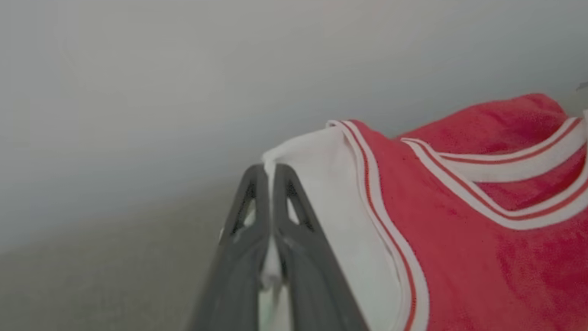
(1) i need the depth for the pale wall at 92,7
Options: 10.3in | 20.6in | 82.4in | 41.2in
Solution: 10.3in
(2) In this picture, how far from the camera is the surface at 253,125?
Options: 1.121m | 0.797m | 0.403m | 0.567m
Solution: 0.403m
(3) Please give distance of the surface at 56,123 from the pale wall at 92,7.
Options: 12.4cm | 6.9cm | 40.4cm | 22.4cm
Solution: 12.4cm
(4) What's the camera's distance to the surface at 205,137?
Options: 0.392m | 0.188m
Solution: 0.392m
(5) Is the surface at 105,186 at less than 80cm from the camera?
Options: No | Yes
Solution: Yes
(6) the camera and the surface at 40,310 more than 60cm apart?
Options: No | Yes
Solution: No
